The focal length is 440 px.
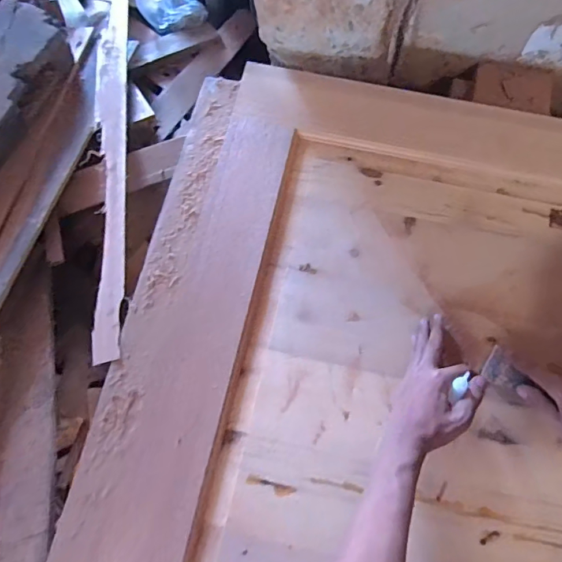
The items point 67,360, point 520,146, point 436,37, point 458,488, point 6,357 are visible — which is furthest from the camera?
point 67,360

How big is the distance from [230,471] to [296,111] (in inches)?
19.93

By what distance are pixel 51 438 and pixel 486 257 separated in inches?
27.02

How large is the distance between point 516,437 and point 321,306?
294mm

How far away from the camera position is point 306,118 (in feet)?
2.137

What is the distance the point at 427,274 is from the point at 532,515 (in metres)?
0.314

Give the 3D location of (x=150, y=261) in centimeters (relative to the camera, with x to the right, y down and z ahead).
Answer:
(-18.8, -3.3, 66.0)

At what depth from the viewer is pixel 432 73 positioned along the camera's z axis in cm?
77.1

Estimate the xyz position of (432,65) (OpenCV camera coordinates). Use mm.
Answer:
(287, -409, 762)

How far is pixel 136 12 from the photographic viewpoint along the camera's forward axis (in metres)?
0.953

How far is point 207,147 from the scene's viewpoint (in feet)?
2.258

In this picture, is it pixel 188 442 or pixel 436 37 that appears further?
pixel 436 37

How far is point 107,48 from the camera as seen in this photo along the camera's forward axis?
34.53 inches

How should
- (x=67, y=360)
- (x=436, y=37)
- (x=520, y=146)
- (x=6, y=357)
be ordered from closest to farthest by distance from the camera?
(x=520, y=146) → (x=436, y=37) → (x=6, y=357) → (x=67, y=360)

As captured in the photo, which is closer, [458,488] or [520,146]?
[458,488]

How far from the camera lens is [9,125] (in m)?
0.751

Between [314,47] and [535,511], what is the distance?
71.8 centimetres

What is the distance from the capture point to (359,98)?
0.663 metres

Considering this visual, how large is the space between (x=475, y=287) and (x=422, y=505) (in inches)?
11.06

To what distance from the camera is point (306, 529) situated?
0.552 meters

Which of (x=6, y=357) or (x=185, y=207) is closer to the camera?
(x=185, y=207)

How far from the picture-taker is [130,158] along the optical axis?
77.1 cm

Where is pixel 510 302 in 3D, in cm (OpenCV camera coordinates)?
(31.8, 2.8, 58.1)
